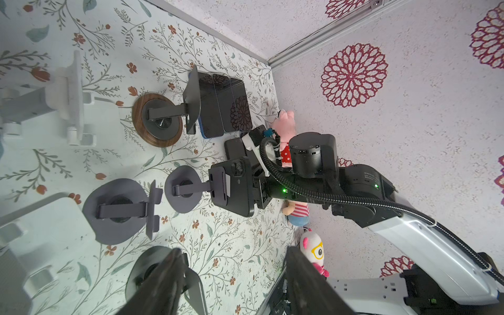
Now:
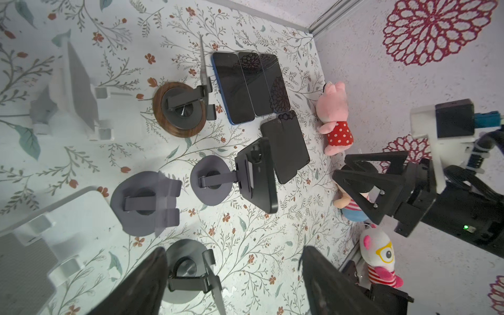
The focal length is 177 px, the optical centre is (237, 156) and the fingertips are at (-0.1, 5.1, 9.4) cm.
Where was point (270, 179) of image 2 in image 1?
[248, 190]
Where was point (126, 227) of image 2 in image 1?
[98, 235]
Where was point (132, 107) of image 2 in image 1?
[112, 113]
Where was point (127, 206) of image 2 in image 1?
[102, 213]
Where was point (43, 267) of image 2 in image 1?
[13, 279]
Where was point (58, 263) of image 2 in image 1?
[28, 275]
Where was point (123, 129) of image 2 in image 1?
[103, 136]
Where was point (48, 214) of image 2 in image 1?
[18, 222]
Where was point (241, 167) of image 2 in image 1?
[216, 178]
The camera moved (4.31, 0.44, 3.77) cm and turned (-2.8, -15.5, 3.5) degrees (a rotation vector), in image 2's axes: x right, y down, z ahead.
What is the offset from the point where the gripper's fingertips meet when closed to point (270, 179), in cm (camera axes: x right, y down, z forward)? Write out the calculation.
Match in image 1: (248, 190)
Lens distortion: small
With the camera's turn undone = (248, 190) rotated by (2.8, 15.5, -3.5) degrees = (300, 180)
Shift in x = 300 - 270 = 30 px
Pixels from centre = 300 - 237 = 63 px
Depth = (focal length * move right - pixels from centre * move ahead) / shift = (177 * 4.31 - 63 * 3.77) / 30 = (762.87 - 237.51) / 30 = 525.36 / 30 = 17.5 cm
Right of the camera = (x - centre x) * depth / focal length = (270 - 237) * 17.5 / 177 = 3.3 cm
Down from the camera = (y - centre y) * depth / focal length = (179 - 156) * 17.5 / 177 = 2.3 cm
Offset = (right, down, depth) - fingertips = (3.3, 2.3, 17.5) - (-0.1, 5.1, 9.4) = (3.4, -2.8, 8.1) cm
Between the fingers? no
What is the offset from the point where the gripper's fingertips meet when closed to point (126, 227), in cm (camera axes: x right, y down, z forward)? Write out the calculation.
Match in image 1: (98, 235)
Lens distortion: small
With the camera's turn undone = (98, 235) rotated by (2.8, 15.5, -3.5) degrees = (169, 220)
Shift in x = 169 - 126 = 43 px
Pixels from centre = 169 - 237 = -68 px
Depth = (focal length * move right - pixels from centre * move ahead) / shift = (177 * 4.31 - (-68) * 3.77) / 43 = (762.87 - (-256.36)) / 43 = 1019.23 / 43 = 23.7 cm
Right of the camera: about -14.8 cm
Down from the camera: about 9.0 cm
Offset = (right, down, depth) - fingertips = (-14.8, 9.0, 23.7) - (-0.1, 5.1, 9.4) = (-14.7, 3.9, 14.3) cm
Between the fingers? no
